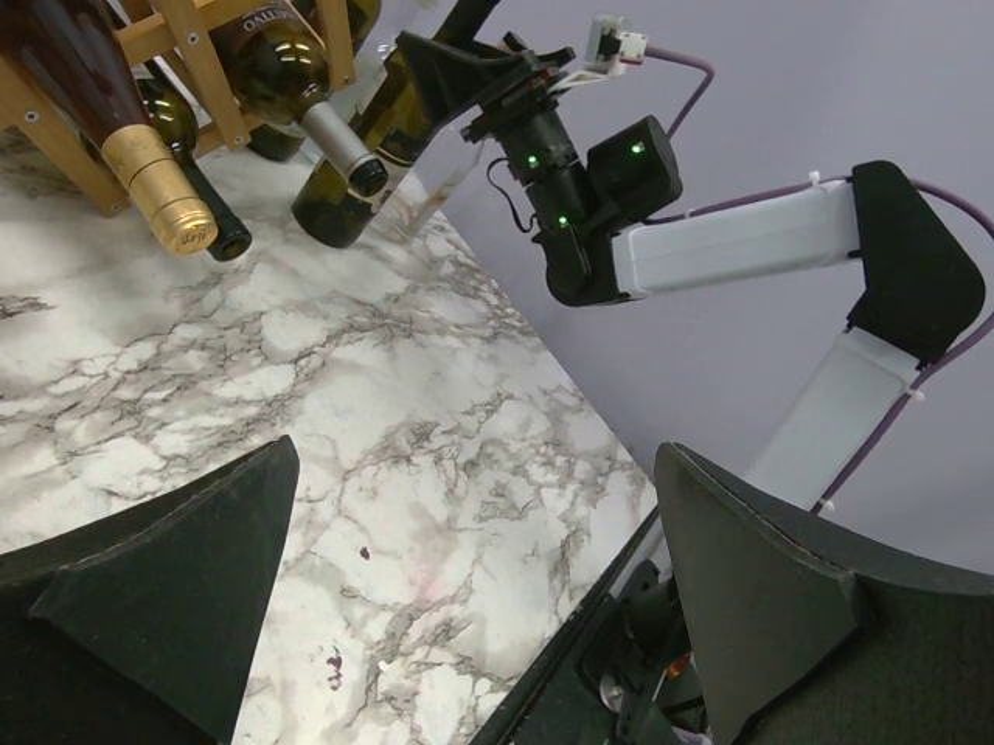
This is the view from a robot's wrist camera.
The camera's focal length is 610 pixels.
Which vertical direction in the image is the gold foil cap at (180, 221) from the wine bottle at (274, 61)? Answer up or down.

down

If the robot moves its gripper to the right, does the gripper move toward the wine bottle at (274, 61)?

no

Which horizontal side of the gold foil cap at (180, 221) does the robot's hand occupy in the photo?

right

